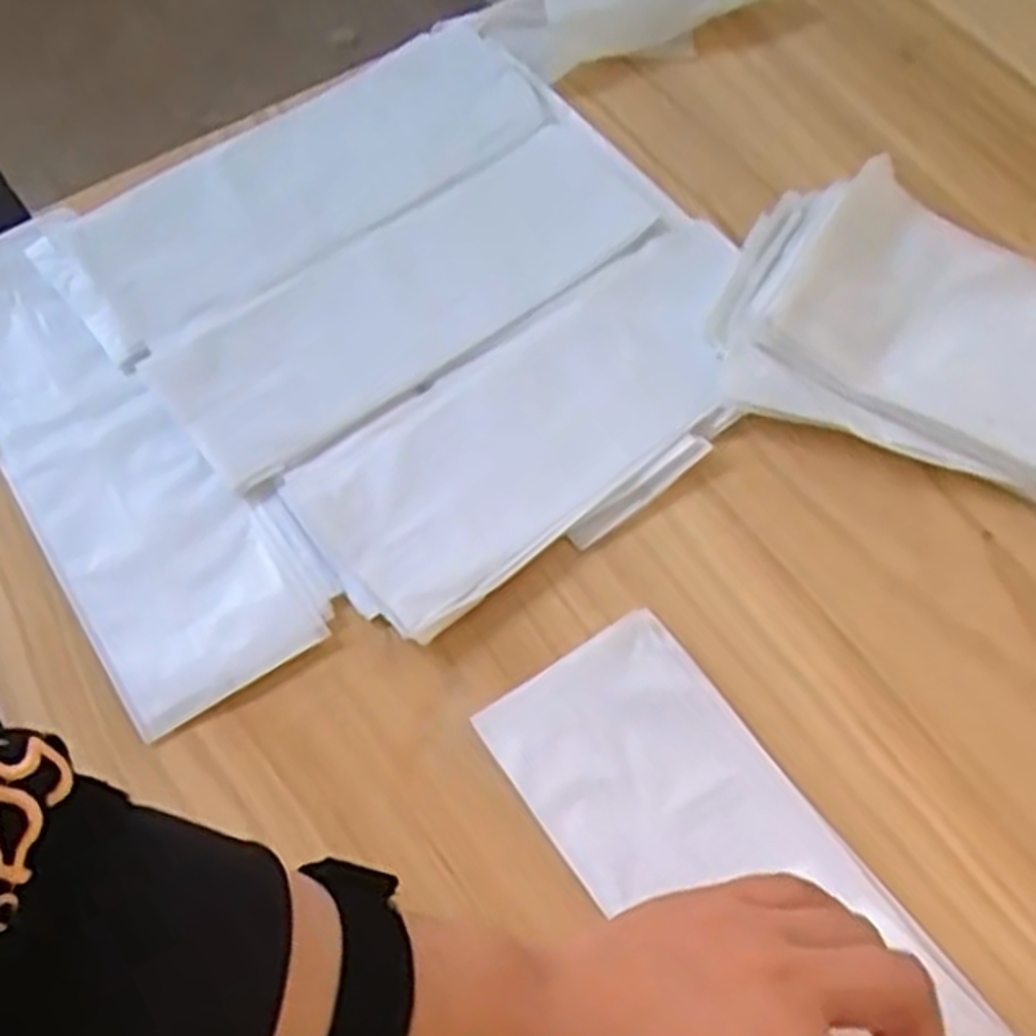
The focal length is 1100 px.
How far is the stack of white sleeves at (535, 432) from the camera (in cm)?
48.7
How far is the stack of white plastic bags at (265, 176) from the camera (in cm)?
54.9
